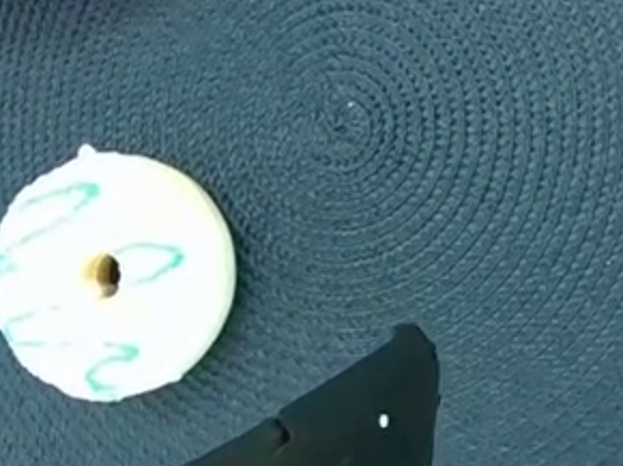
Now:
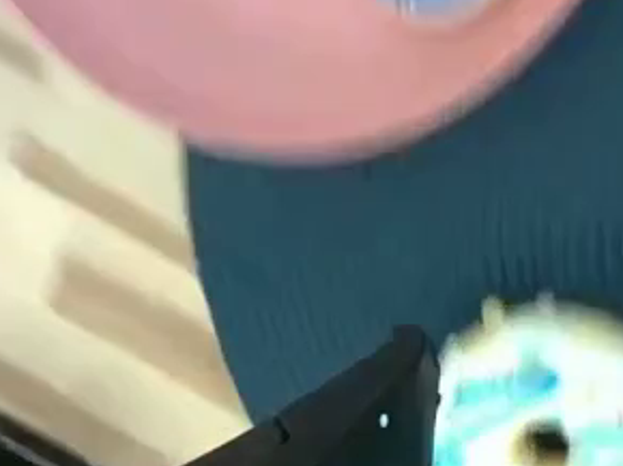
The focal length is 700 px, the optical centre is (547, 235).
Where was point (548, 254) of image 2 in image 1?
[160, 122]
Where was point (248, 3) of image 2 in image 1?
out of view
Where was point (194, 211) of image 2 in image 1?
out of view
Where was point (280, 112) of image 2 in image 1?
out of view
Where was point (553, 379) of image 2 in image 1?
[105, 191]
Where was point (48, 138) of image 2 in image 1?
out of view
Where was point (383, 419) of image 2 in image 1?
on the gripper
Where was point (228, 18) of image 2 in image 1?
out of view
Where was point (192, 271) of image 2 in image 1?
out of view
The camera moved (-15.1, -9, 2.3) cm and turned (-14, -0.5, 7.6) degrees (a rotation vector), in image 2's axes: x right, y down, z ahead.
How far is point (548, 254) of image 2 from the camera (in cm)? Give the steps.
Same point in image 1: (160, 122)
Lens distortion: small
Without the rotation = (160, 122) rotated by (14, 0.5, -7.6) degrees = (120, -6)
Shift in x = 120 − 548 = -428 px
Pixels from centre = 120 − 547 = -427 px
Depth = (focal length × move right − pixels from centre × move ahead) ÷ shift = (700 × (-15.1) − (-427) × 2.3) ÷ (-428) = (-10570 − (-982.1)) ÷ (-428) = -9587.9 ÷ (-428) = 22.4 cm
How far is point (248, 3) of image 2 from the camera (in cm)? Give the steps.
Same point in image 1: out of view, so can't triangulate
Depth ≈ 20.4 cm
